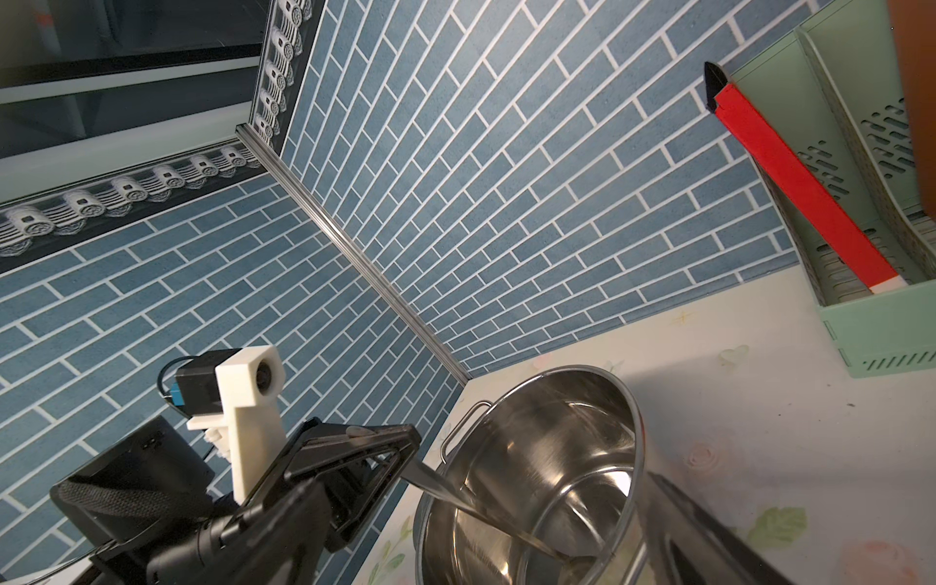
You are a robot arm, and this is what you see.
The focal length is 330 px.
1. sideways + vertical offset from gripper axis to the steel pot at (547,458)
102 millimetres right, then 298 millimetres down
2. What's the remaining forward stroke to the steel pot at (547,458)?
260 millimetres
